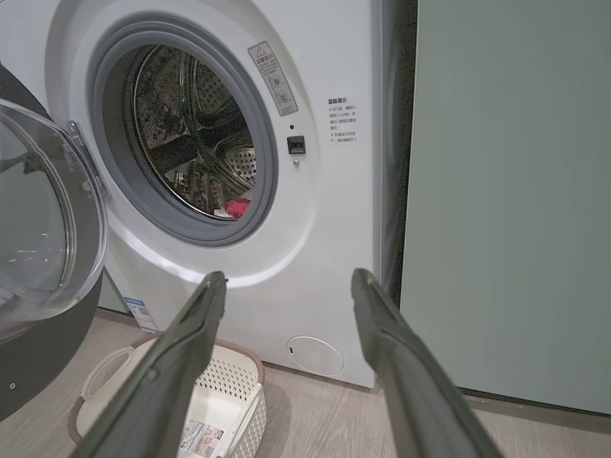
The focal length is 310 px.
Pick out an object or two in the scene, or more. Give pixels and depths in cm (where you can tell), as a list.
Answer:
- washing machine (324, 210): 40.9 cm
- red clothes (238, 207)

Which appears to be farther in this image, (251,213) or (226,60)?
(251,213)

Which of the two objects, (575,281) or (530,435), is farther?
(530,435)

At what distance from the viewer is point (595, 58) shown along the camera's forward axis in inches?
10.38

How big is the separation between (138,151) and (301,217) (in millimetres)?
346

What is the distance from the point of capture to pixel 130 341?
0.794m

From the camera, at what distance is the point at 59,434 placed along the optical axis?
0.578m

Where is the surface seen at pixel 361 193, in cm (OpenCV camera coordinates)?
(6.7, -4.3, 38.0)

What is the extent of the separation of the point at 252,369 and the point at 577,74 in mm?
568

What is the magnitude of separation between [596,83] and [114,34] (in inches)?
20.70

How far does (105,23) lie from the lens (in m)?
0.375

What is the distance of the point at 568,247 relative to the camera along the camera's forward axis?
0.349 meters

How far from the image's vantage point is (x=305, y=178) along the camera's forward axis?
1.346 ft

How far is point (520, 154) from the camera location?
12.52 inches

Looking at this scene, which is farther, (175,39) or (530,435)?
(530,435)

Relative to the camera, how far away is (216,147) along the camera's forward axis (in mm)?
779

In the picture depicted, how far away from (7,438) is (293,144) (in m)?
0.847

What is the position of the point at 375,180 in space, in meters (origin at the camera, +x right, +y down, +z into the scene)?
(0.081, -0.056, 0.371)
